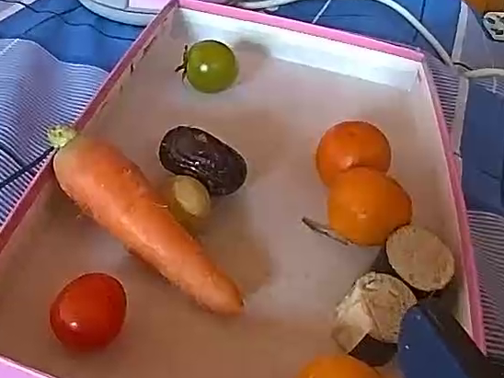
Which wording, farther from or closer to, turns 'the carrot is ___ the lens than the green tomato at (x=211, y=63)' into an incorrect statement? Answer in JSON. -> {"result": "farther from"}
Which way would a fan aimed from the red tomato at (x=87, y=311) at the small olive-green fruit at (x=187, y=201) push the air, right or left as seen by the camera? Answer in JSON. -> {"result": "right"}
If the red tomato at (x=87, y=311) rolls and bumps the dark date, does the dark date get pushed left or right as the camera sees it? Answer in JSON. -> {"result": "right"}
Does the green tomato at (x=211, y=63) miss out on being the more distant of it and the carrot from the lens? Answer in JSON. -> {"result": "no"}
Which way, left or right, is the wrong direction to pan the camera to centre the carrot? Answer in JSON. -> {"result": "right"}
